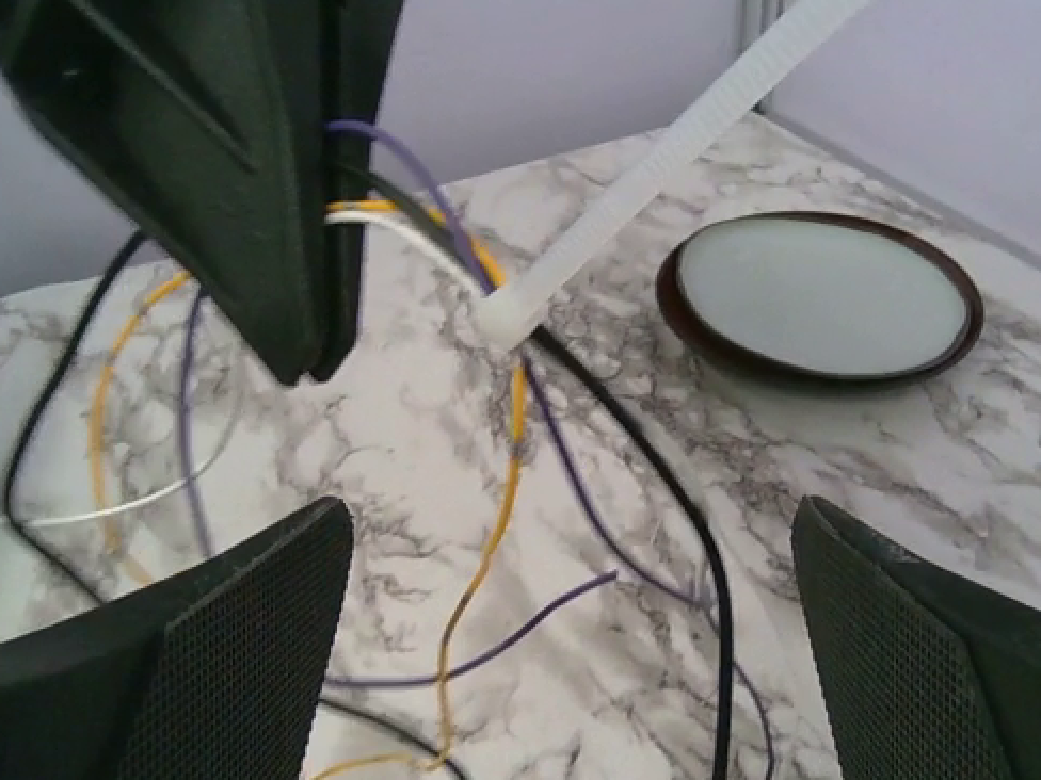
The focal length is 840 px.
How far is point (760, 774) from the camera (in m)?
0.330
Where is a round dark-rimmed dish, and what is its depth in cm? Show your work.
Location: (694, 331)
Endpoints: (658, 283), (983, 317)
Apparent size = √((983 − 658)² + (317 − 283)²) = 327 px
Physical size ≈ 20.2 cm
Distance from the camera = focal length × physical size / apparent size = 840 × 20.2 / 327 = 51.9 cm
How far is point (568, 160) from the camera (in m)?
0.764
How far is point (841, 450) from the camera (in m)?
0.467
